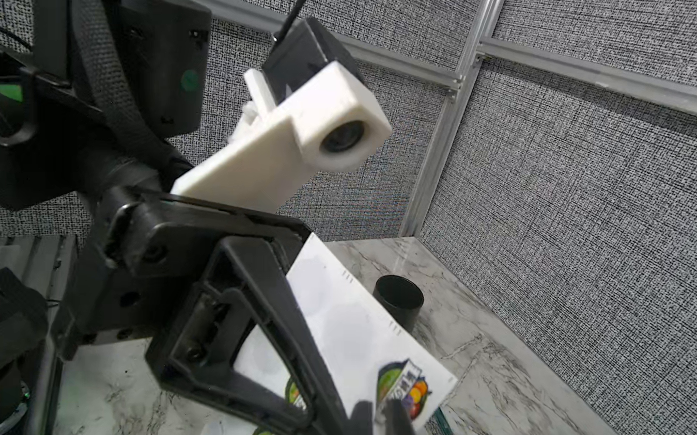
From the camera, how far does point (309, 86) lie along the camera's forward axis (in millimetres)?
130

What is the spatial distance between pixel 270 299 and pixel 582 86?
74.3 cm

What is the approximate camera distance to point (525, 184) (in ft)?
2.396

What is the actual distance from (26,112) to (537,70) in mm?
811

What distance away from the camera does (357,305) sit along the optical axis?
4.95 inches

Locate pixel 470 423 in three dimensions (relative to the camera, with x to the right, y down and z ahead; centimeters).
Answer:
(18.1, 28.3, 48.8)

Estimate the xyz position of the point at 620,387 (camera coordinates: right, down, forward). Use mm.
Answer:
(478, 279, 558)

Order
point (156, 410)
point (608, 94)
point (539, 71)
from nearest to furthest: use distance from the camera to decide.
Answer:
point (156, 410) → point (608, 94) → point (539, 71)

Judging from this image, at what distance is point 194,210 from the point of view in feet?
0.449

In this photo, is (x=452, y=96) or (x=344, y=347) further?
(x=452, y=96)

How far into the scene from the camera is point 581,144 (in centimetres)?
63.2

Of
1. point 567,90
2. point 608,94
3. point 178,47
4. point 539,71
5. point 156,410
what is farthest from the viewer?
point 539,71

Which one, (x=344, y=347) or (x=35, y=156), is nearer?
(x=344, y=347)

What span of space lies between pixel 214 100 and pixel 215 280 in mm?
592

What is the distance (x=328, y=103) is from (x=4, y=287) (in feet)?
1.185

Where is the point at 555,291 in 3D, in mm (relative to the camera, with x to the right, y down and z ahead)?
(422, 140, 665)

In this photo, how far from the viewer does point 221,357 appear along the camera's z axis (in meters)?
0.148

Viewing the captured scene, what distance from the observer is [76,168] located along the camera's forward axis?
0.670 ft

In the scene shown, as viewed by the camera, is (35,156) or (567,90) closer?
(35,156)

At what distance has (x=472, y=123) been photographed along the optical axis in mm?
862

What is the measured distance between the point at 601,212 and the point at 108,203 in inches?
28.41

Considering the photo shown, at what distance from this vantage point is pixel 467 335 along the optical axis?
660mm

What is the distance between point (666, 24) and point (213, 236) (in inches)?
29.41
